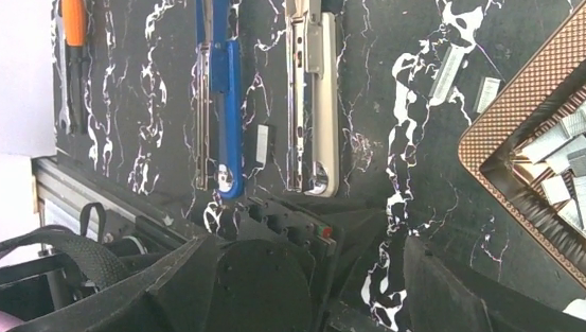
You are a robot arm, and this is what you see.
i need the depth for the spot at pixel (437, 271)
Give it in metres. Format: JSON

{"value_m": 0.107}

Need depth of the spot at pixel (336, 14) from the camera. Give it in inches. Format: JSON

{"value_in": 14.3}

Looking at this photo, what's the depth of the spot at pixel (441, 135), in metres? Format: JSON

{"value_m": 0.319}

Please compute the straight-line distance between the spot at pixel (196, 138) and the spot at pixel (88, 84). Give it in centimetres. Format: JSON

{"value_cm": 23.3}

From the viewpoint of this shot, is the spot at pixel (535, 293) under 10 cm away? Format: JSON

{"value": false}

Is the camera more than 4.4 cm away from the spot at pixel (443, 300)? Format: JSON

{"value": true}

